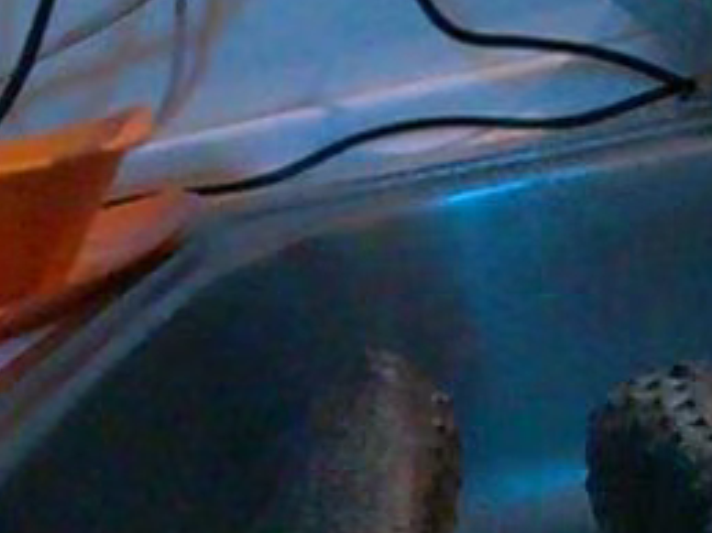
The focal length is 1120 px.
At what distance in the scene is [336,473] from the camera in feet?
0.256

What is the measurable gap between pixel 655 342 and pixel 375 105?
0.648ft

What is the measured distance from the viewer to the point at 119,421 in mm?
363

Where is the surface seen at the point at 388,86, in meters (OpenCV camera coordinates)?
(0.018, -0.095, 0.584)

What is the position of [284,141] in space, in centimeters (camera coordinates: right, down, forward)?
(-3.8, -6.7, 60.0)

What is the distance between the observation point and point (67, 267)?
43.5cm

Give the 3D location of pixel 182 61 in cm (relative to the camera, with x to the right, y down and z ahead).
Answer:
(-9.2, -11.0, 60.1)

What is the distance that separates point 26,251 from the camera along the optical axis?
416 millimetres

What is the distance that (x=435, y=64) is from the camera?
574 millimetres

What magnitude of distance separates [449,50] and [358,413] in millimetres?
499

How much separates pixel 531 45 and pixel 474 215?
0.109 metres

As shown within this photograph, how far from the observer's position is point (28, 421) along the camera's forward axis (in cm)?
32.4

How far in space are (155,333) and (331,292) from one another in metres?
0.102

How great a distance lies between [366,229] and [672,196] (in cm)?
13.8

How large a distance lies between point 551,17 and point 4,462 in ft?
1.189

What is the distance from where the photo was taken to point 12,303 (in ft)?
1.384

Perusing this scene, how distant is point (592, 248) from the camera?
0.491 meters

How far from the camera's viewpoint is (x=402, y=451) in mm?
82
